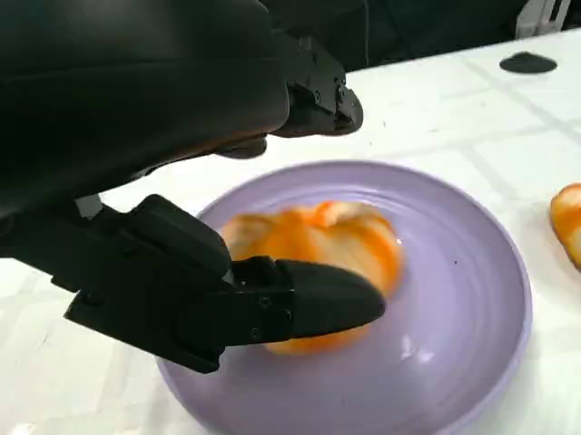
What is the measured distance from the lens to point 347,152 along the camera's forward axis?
33.6 cm

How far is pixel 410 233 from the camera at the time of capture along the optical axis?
0.232m

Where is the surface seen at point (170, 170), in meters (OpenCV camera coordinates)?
(-0.126, -0.049, 0.359)

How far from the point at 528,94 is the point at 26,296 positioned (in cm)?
48.8

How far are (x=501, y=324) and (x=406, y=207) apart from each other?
0.321 feet

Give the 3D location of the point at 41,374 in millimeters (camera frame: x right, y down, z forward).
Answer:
(-147, 91, 204)

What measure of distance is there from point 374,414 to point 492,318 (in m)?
0.076

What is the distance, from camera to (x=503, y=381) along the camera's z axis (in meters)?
0.143

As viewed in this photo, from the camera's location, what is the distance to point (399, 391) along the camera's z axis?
6.48 inches

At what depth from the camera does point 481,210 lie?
213 mm

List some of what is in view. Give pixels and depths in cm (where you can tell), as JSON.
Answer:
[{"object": "bread", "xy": [318, 239]}, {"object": "plate", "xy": [472, 300], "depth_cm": 19.1}]

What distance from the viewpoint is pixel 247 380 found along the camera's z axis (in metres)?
0.178

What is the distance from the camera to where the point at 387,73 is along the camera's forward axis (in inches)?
18.19

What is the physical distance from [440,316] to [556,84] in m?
0.336

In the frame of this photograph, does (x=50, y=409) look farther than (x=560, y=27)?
No

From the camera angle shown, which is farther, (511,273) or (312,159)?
(312,159)

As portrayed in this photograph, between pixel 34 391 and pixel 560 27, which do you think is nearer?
pixel 34 391

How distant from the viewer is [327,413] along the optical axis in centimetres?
16.1
